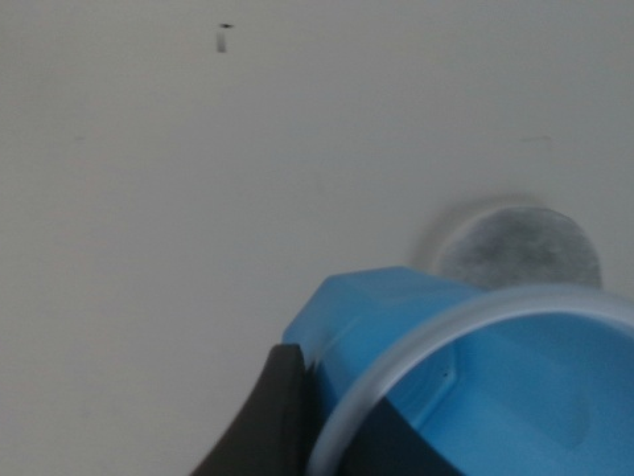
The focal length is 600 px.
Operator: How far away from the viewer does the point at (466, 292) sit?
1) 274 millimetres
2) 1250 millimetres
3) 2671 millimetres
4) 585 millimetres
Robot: 1
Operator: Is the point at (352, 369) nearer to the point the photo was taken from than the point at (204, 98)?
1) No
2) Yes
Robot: 2
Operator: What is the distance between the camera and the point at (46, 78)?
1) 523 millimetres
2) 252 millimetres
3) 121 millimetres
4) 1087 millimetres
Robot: 2
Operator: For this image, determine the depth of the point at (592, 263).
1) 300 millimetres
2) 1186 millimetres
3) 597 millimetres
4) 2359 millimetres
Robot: 1
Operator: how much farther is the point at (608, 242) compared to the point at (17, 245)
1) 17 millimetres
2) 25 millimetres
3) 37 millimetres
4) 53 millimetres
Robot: 4
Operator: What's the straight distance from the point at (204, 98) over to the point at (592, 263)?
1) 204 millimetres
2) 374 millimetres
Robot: 1
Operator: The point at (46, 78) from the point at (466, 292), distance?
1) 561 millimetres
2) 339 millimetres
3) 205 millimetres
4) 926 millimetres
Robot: 3
